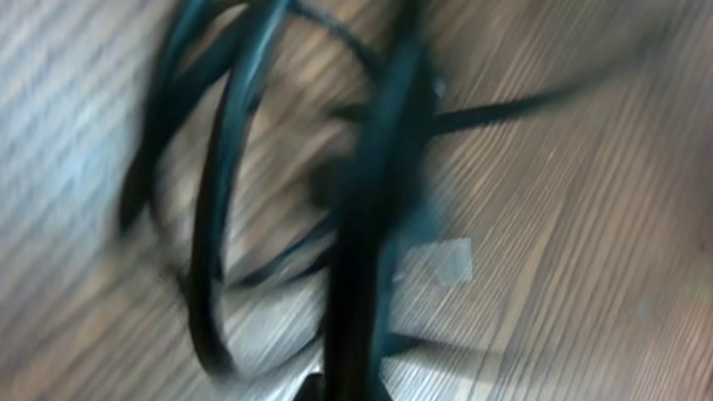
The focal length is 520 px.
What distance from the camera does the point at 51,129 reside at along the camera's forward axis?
0.184 metres

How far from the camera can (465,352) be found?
258 mm

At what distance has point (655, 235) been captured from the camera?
1.105ft

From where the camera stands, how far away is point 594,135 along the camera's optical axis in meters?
0.318

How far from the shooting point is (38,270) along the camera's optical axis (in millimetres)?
178

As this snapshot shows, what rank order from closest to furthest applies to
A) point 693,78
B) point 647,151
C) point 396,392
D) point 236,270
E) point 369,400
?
point 369,400 < point 236,270 < point 396,392 < point 647,151 < point 693,78

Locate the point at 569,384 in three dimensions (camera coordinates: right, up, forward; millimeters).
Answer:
(121, -105, 290)

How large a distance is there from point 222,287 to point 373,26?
5.57 inches

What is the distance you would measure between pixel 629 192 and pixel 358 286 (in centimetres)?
20.1

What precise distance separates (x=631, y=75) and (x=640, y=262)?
122mm

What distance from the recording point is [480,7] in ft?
0.933

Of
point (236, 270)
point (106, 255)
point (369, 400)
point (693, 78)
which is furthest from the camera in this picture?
point (693, 78)

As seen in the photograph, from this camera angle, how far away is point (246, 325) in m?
0.209

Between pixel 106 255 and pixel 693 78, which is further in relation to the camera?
pixel 693 78

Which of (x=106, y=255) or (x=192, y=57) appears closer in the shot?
(x=106, y=255)

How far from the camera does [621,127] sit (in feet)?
1.086

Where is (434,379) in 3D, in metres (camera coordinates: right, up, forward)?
(0.038, -0.088, 0.248)

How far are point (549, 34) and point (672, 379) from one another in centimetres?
23.7

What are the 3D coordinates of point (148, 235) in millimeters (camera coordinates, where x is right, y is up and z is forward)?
(-80, -13, 196)

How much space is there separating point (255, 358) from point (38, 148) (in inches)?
4.48

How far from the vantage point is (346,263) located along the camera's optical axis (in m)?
0.233

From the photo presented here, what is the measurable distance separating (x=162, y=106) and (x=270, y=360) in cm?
11.1
